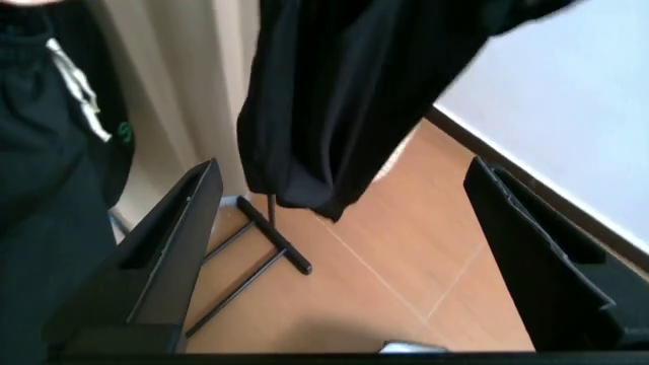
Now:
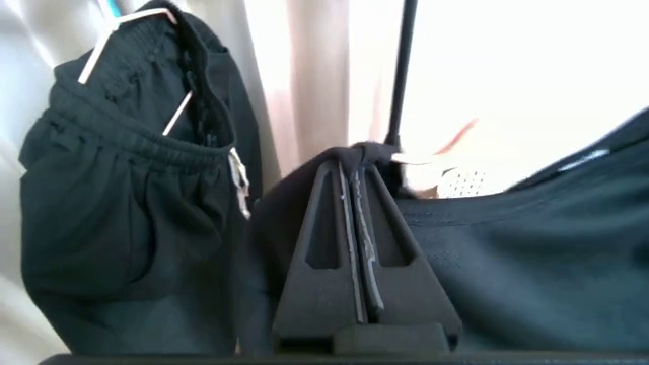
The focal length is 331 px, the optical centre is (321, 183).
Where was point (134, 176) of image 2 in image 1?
out of view
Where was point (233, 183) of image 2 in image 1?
[71, 95]
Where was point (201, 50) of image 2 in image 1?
out of view
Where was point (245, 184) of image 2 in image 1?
[90, 96]
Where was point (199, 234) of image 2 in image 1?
[27, 154]
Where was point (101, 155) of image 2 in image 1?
out of view
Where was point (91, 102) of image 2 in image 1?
out of view
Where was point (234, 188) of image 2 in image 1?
[75, 102]
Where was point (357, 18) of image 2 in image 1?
out of view
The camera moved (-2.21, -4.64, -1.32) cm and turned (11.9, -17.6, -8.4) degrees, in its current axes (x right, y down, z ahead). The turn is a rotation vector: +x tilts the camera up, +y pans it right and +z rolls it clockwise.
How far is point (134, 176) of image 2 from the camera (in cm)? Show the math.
In image 1: out of view, so can't triangulate
Depth ≈ 30.3 cm
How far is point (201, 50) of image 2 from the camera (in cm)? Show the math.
In image 1: out of view, so can't triangulate
Depth ≈ 39.7 cm
